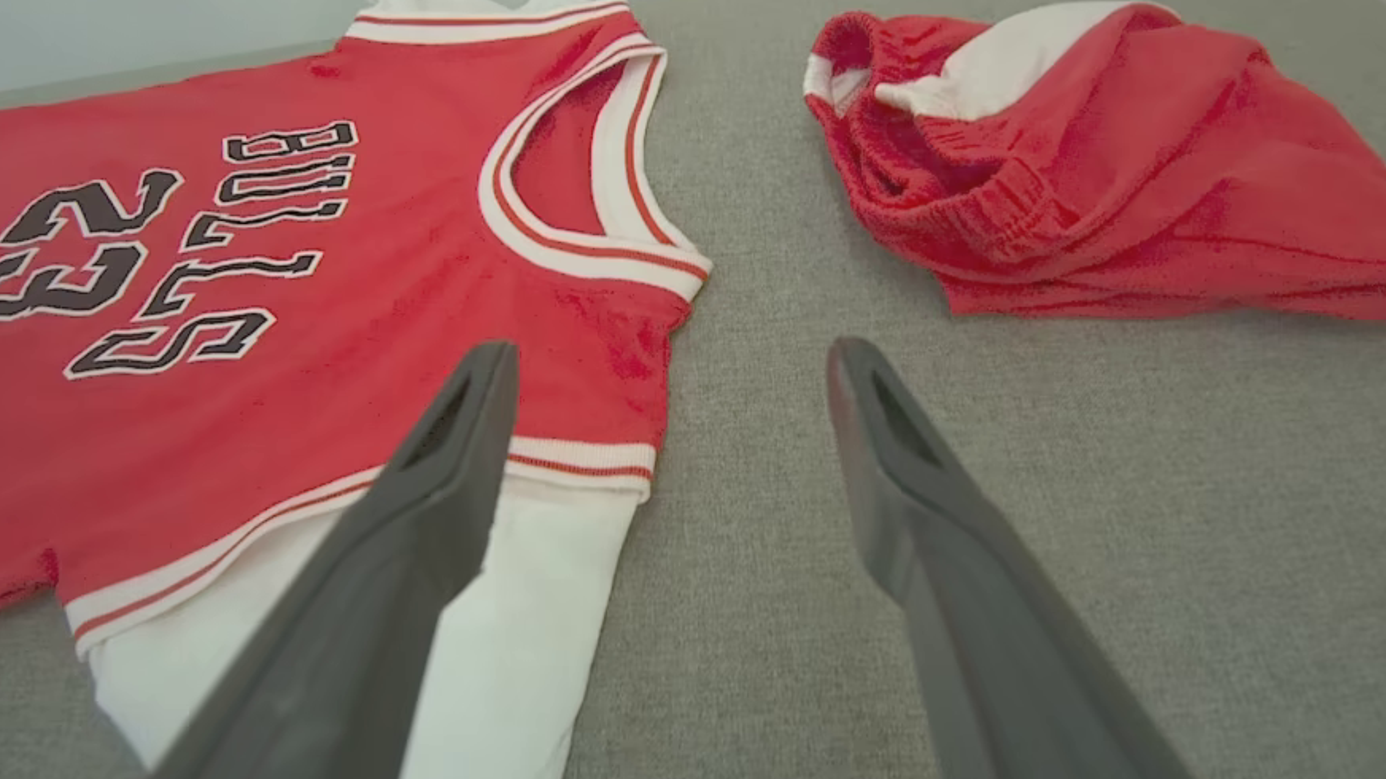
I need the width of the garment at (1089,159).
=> around 16.5 cm
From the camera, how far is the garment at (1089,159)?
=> around 22.9 cm
